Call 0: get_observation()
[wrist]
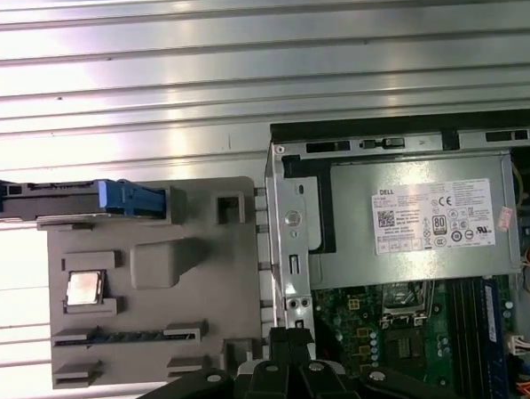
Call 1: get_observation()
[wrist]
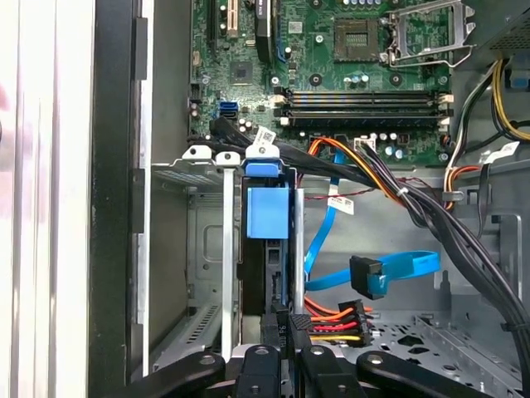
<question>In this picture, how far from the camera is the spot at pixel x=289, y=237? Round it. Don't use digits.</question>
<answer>Eighteen centimetres.</answer>
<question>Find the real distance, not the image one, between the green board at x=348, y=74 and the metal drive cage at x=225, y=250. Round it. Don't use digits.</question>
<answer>Twenty-two centimetres.</answer>
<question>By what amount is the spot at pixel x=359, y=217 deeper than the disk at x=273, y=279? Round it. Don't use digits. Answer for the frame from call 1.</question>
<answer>Fifteen centimetres.</answer>
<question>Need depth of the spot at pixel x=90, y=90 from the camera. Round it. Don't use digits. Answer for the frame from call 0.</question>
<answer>Thirty-eight centimetres.</answer>
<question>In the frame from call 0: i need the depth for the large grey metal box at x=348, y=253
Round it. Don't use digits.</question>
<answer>Twenty-two centimetres.</answer>
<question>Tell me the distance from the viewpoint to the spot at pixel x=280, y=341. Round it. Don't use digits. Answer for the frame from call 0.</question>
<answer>Fourteen centimetres.</answer>
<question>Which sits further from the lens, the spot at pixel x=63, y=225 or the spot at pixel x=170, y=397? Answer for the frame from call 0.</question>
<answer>The spot at pixel x=63, y=225.</answer>
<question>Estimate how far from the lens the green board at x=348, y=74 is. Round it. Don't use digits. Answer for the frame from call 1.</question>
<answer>Thirty-one centimetres.</answer>
